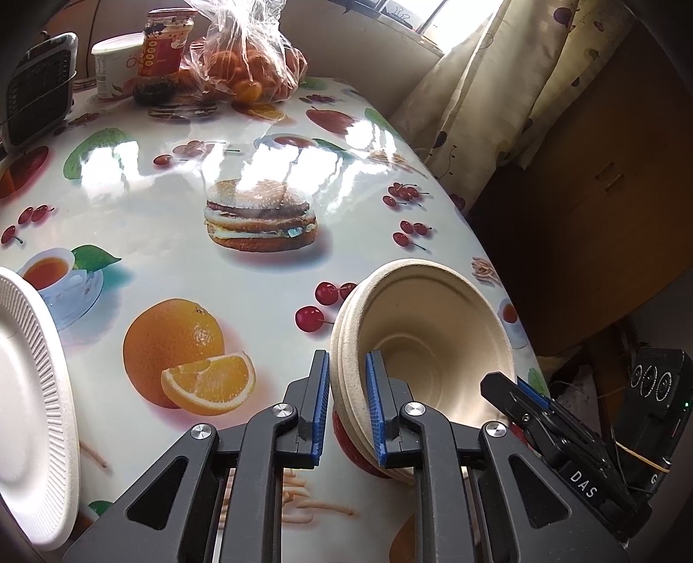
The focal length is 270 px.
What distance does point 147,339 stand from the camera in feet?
0.393

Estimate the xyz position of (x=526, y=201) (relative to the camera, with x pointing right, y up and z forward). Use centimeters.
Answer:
(64.3, 31.6, 74.4)

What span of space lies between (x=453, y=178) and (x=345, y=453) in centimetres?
55.1

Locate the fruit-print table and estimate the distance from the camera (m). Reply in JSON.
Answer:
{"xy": [173, 186], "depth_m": 0.172}

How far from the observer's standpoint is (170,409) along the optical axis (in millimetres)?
109

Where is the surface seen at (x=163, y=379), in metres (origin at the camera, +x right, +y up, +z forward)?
(-0.099, -0.049, 0.115)

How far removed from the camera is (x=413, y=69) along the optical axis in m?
0.510

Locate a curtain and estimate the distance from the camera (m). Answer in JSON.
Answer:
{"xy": [497, 87], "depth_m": 0.347}

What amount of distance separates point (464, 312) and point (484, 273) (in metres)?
0.163

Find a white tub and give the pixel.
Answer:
(115, 65)

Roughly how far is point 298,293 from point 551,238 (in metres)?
0.912

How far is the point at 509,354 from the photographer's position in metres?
0.157

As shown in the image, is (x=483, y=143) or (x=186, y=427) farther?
(x=483, y=143)

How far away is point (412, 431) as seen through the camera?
0.239 ft

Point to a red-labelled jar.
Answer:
(162,56)

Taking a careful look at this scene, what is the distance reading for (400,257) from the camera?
25.0 cm

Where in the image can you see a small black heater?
[41,87]

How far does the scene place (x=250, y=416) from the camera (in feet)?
0.422

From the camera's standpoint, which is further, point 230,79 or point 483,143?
point 483,143

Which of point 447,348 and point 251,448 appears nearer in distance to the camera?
point 251,448

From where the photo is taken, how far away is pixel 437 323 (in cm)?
17.8

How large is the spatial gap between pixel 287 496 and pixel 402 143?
46.6 cm
